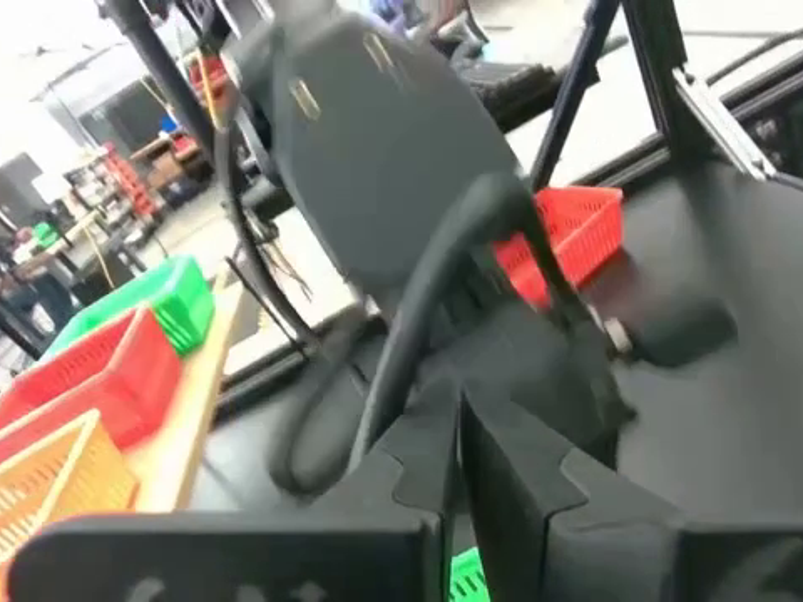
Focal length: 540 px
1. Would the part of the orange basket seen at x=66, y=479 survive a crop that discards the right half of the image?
yes
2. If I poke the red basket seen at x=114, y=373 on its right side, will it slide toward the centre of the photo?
no
